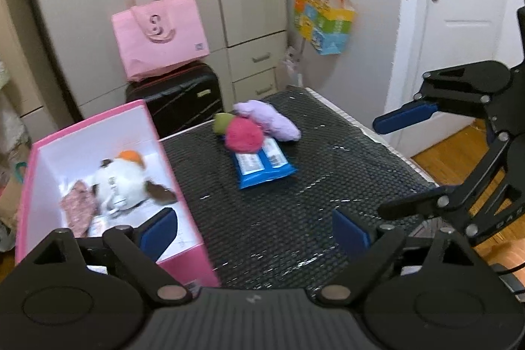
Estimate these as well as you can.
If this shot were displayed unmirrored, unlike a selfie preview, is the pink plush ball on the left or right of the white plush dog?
Right
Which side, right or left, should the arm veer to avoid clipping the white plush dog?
Right
